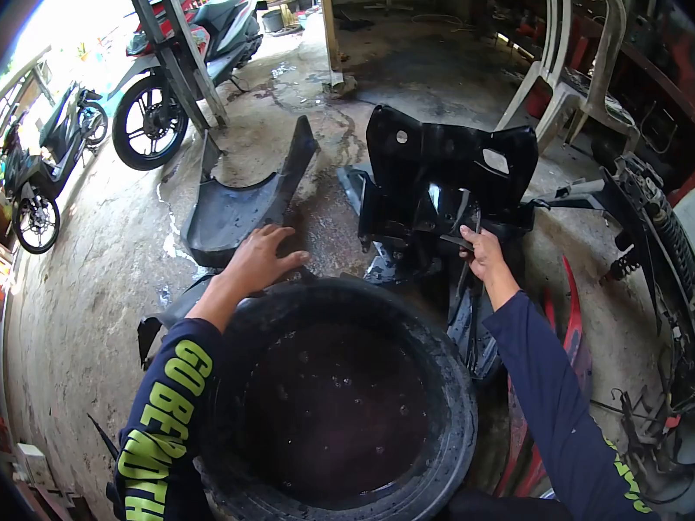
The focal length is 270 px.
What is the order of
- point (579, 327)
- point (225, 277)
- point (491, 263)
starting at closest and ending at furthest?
point (225, 277) < point (491, 263) < point (579, 327)

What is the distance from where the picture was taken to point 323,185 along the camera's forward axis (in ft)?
2.824

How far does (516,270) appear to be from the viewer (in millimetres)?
598

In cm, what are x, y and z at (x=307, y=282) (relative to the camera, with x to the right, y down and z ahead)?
(-6.8, 3.6, 44.4)

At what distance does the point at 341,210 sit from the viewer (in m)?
0.808

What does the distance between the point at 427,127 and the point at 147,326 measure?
779 mm

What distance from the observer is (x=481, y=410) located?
19.67 inches

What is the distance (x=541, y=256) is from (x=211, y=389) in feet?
3.052

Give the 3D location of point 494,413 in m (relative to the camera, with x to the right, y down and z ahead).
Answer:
(0.354, 0.374, 0.501)

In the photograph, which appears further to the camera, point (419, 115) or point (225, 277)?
point (419, 115)

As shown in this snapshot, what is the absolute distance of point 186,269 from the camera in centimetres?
77.0

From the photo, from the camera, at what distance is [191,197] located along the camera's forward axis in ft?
3.015

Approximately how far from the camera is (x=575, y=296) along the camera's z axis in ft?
1.754

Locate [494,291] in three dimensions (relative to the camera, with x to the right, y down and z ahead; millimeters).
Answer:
(241, 50, 392)

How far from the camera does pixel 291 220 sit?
0.822 meters

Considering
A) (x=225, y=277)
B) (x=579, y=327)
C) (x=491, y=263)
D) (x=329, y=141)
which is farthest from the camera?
(x=329, y=141)

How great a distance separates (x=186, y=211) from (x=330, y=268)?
0.631 meters

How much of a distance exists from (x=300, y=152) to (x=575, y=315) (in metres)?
0.953

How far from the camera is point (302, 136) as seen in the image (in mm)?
806

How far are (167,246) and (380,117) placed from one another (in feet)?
2.774

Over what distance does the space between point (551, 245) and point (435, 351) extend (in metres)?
0.615

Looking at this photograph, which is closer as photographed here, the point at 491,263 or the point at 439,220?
the point at 491,263
